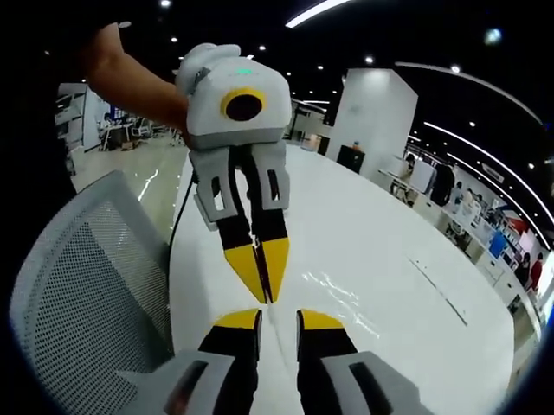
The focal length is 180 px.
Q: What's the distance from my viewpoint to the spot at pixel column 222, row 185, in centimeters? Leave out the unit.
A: 13.3
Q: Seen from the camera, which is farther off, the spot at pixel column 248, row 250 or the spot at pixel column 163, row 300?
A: spot at pixel column 163, row 300
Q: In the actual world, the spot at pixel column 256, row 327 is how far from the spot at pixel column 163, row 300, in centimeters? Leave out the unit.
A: 22.4
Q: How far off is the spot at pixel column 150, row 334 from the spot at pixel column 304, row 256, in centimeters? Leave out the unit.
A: 30.1
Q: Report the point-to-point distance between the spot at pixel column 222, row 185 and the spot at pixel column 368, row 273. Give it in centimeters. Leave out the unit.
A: 34.7
